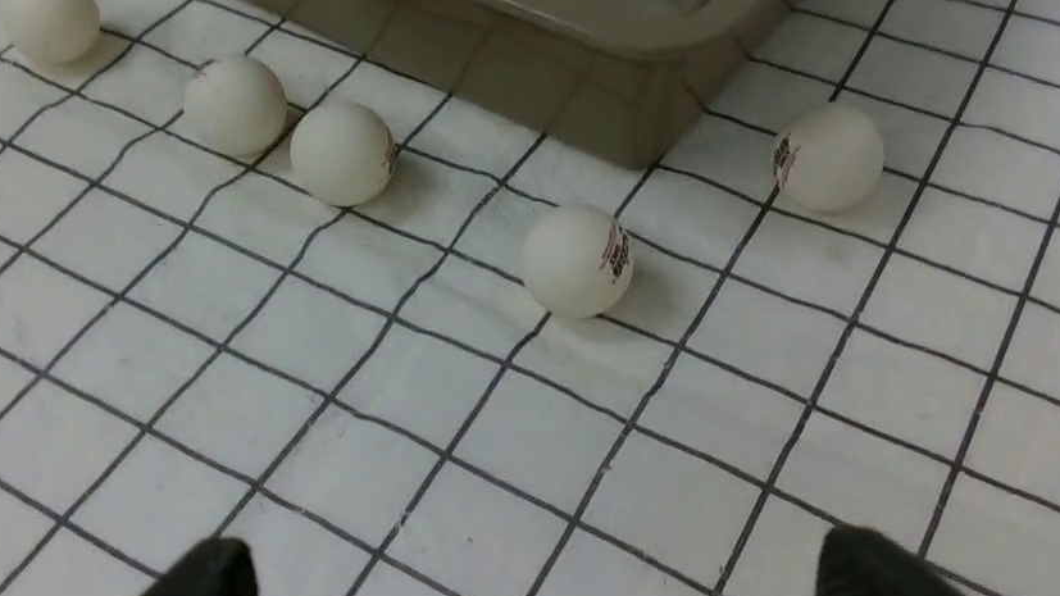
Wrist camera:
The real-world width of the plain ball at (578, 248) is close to 3.8 centimeters.
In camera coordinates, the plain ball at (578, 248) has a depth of 39.1 centimeters.
